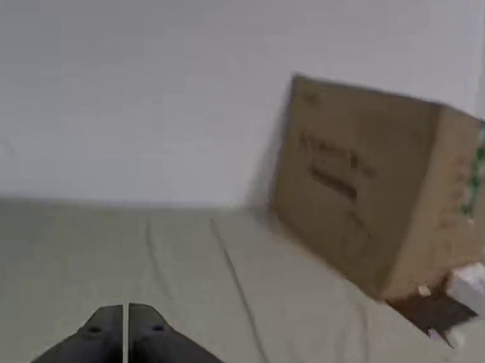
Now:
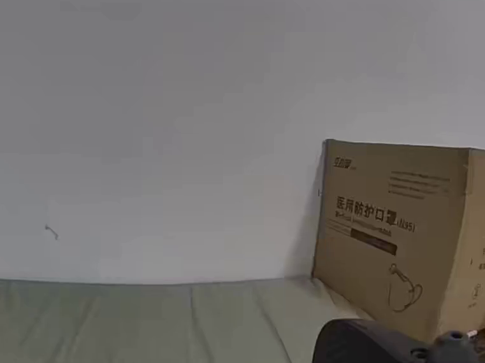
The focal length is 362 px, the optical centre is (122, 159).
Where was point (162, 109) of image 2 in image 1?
[130, 26]
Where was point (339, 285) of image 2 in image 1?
[296, 222]
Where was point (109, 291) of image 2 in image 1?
[64, 211]
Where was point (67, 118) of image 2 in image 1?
[29, 29]
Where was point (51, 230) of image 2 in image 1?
[8, 146]
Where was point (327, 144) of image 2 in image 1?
[296, 79]
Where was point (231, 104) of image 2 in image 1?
[201, 27]
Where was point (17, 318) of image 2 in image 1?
out of view
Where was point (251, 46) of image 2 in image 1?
out of view
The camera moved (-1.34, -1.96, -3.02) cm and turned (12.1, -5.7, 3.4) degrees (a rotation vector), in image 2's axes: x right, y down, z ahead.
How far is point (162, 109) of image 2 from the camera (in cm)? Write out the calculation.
Match in image 1: (130, 26)
Lens distortion: too large to triangulate
Depth by eye ≈ 110.2 cm
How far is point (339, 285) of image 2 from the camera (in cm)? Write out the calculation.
Match in image 1: (296, 222)
Lens distortion: too large to triangulate
Depth by eye ≈ 101.1 cm
